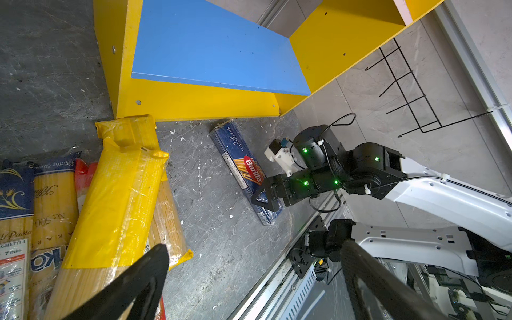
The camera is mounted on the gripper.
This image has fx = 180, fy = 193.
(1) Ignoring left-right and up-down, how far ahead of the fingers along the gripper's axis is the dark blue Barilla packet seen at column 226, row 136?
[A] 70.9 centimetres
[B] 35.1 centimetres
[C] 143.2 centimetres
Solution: [B]
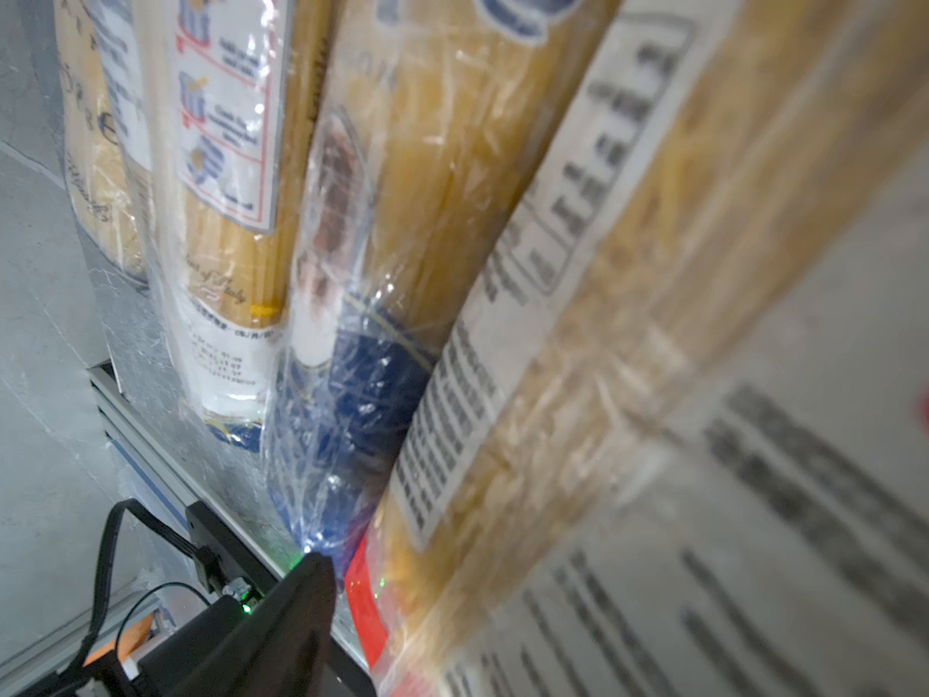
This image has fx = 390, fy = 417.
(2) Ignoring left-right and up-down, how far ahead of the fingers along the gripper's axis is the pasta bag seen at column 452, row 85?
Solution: 0.8 centimetres.
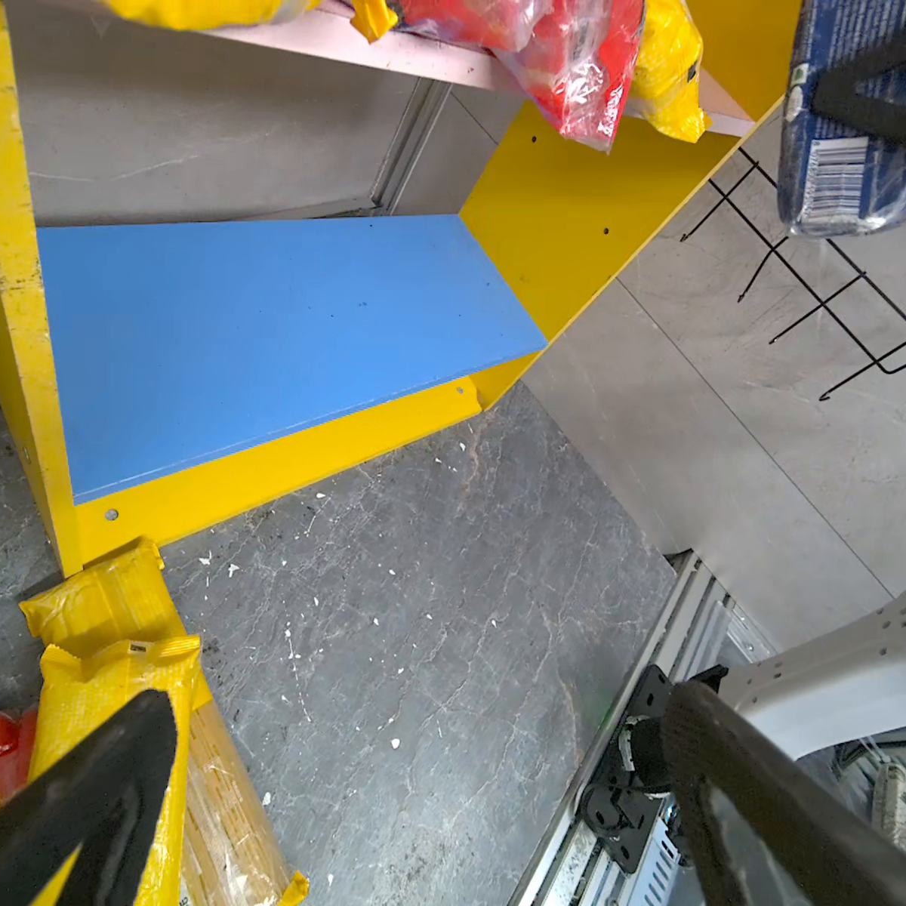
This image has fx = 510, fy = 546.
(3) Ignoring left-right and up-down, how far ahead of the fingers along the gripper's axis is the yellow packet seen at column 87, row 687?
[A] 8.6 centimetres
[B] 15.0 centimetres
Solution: [B]
